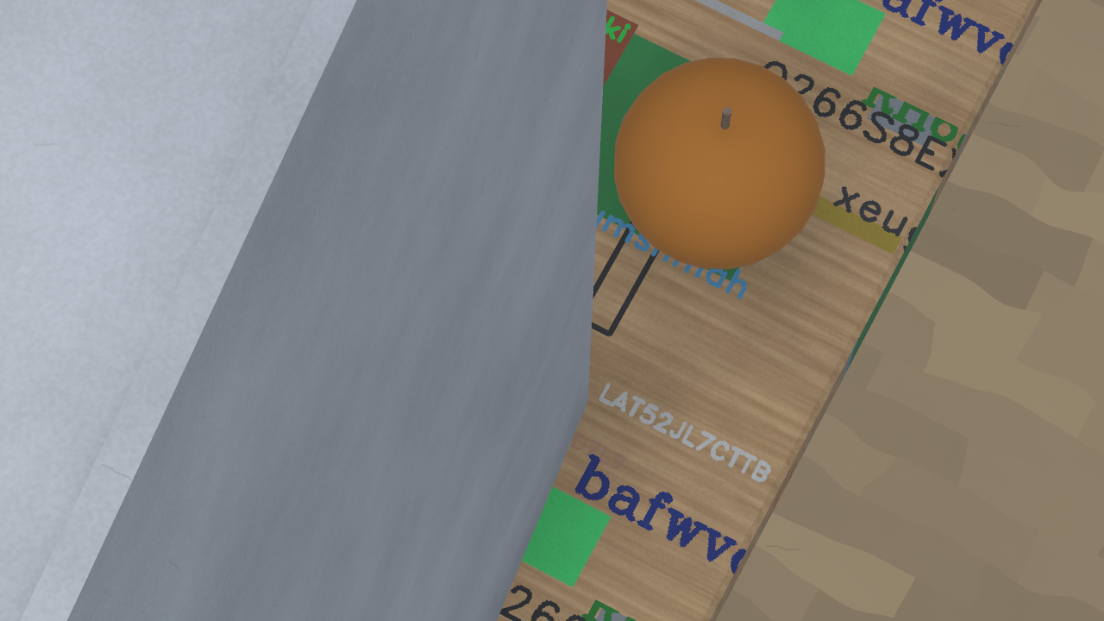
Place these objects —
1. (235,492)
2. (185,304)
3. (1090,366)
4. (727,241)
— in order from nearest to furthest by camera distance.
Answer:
(185,304) < (235,492) < (727,241) < (1090,366)

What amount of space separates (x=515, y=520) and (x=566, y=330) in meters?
0.07

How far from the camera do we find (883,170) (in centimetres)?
86.5

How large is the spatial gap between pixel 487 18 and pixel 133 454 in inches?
5.42

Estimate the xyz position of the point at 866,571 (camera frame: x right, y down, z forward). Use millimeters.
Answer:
(165, 137, 1495)

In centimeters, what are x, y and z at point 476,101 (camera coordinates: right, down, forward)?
(-1.3, -3.5, 48.3)

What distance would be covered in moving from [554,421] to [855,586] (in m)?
0.74

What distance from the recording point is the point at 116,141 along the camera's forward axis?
1.199 ft

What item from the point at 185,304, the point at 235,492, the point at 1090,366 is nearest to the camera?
the point at 185,304

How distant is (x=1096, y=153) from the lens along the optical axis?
5.165ft

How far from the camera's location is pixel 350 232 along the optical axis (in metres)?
0.42

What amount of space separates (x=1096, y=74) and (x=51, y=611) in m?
1.31

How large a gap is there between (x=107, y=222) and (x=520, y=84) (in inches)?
6.65

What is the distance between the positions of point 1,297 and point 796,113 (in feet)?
1.59

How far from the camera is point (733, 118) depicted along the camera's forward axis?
0.81m

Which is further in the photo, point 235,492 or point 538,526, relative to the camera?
point 538,526

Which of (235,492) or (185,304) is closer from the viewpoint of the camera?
(185,304)

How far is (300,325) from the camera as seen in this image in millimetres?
412

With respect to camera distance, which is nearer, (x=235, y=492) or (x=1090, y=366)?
(x=235, y=492)

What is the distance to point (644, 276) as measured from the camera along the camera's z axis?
0.85 metres

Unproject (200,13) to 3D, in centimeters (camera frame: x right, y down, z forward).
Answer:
(-4.6, -3.9, 37.1)

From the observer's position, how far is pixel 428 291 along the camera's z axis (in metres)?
0.51

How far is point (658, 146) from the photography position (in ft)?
2.66
